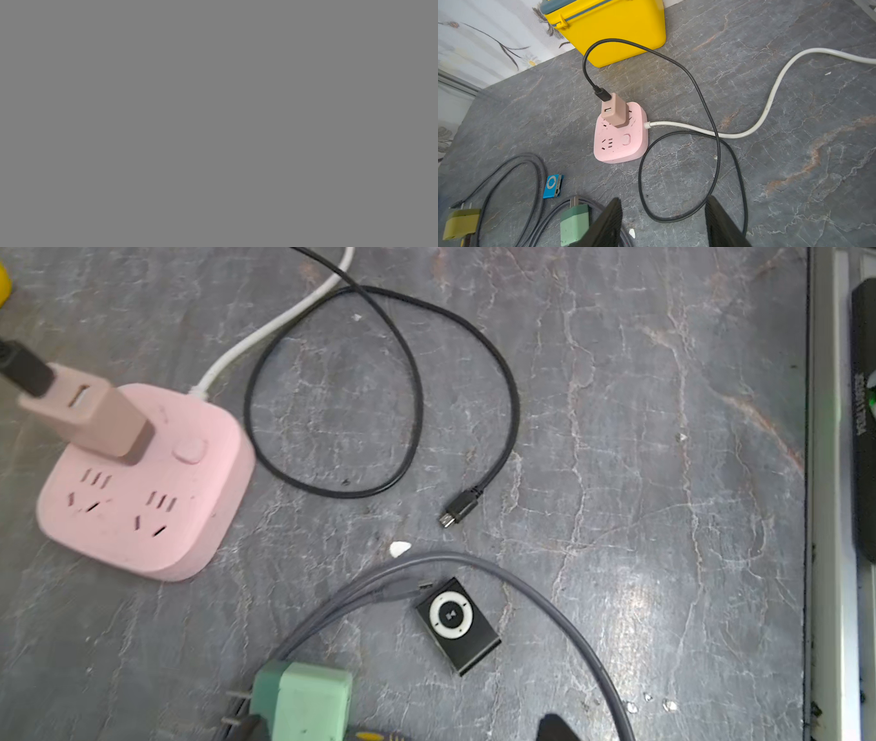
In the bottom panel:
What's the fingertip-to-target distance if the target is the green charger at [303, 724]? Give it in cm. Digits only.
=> 12.4
